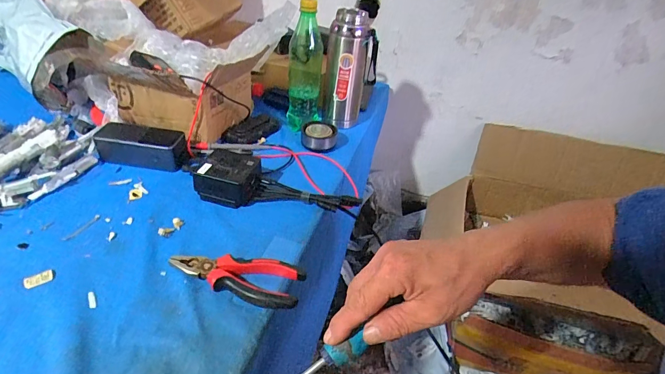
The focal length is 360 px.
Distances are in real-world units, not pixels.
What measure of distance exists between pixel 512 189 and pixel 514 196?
25 millimetres

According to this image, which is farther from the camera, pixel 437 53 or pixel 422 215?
pixel 422 215

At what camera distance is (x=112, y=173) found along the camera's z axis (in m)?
0.564

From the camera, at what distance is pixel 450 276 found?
0.901ft

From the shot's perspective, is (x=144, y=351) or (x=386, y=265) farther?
(x=144, y=351)

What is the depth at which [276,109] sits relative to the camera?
0.779 m

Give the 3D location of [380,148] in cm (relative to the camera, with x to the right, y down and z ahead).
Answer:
(14.5, -11.6, 109.0)

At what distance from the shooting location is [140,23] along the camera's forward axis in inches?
28.22

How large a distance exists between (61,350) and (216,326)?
0.143 meters

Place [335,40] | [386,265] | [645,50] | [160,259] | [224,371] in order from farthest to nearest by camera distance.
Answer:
[645,50], [335,40], [160,259], [224,371], [386,265]

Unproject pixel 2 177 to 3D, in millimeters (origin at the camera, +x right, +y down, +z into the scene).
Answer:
(-465, -14, 509)

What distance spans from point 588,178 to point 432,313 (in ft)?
2.948

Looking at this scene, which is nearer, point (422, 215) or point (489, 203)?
point (489, 203)

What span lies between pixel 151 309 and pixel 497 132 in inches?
34.85

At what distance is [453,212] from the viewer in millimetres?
1011

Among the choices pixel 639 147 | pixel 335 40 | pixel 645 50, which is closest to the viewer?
pixel 335 40

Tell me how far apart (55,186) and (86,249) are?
14.4 centimetres

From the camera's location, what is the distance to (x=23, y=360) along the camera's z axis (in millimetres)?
338

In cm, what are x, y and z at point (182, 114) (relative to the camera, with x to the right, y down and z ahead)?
(-25.4, -12.3, 61.2)

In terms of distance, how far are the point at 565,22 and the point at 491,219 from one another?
1.731 ft

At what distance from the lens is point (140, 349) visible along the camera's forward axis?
1.163 feet

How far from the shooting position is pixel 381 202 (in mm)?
1089

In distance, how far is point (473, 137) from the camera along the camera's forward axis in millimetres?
1030
